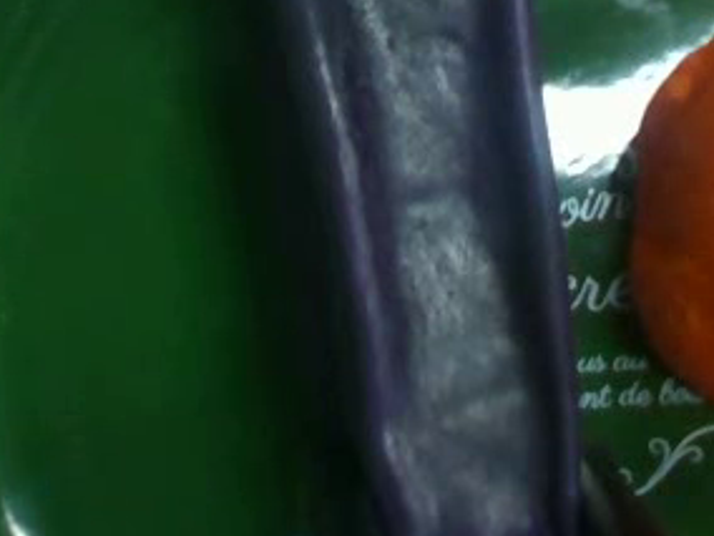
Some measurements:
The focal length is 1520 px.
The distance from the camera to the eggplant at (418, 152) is 0.178 metres.
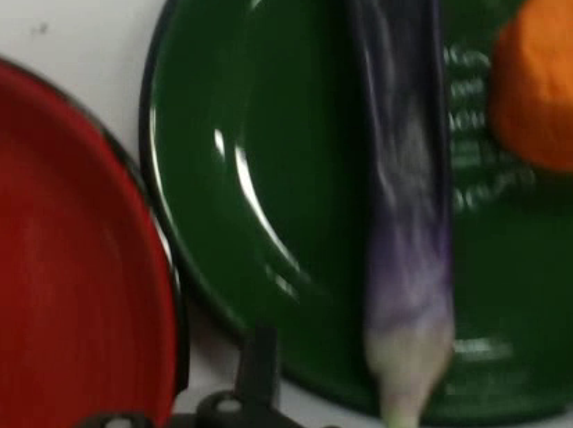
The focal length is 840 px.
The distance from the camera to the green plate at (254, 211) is 0.317 metres.
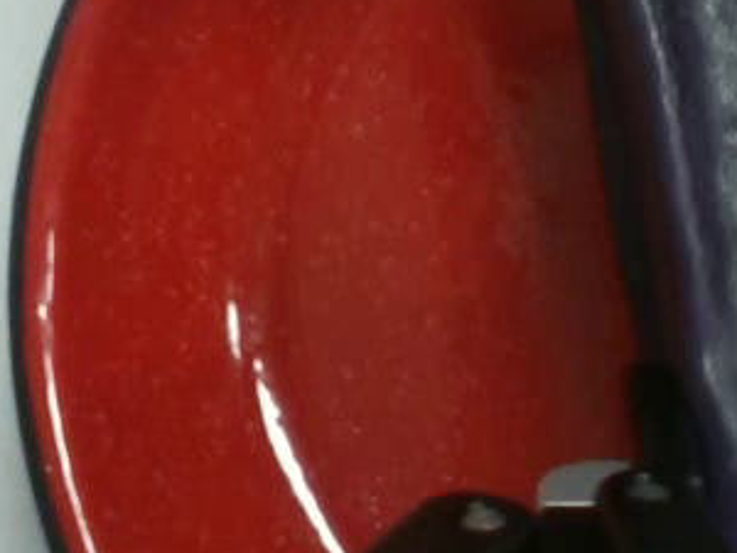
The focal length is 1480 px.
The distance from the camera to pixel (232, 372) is 0.250 metres.
